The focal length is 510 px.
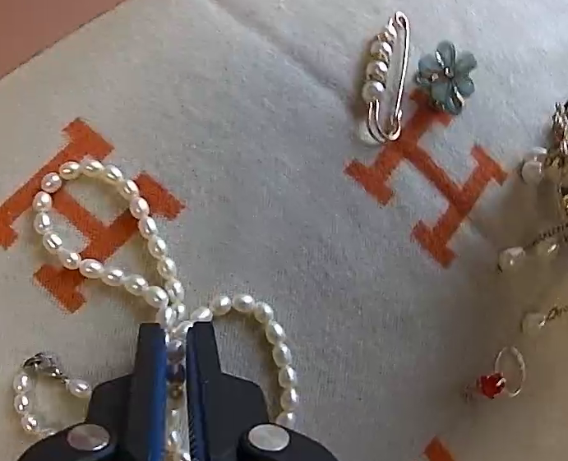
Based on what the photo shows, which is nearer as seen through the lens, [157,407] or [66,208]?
[157,407]

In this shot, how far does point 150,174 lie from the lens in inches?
5.73

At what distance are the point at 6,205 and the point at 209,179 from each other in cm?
6.2

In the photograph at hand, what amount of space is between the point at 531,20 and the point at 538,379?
5.76 inches

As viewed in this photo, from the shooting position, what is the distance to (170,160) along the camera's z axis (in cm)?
14.8

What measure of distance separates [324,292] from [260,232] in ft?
0.084

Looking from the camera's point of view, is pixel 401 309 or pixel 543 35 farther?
pixel 543 35

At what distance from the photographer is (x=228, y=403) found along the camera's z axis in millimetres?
93

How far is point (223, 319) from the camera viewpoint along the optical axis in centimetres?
14.1

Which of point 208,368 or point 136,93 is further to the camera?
point 136,93

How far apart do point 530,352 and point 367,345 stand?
63 mm

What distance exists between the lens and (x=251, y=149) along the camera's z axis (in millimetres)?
153

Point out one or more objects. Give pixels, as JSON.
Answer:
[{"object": "pearl necklace", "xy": [106, 230]}]

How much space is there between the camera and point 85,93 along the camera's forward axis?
147 mm

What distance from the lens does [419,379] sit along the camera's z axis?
14.8 cm

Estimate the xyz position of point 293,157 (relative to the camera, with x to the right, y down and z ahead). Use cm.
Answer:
(0.3, -2.2, 15.5)

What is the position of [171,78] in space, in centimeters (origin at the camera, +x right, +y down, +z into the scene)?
(-3.5, -4.9, 15.4)

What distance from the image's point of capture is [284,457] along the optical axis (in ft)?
0.247
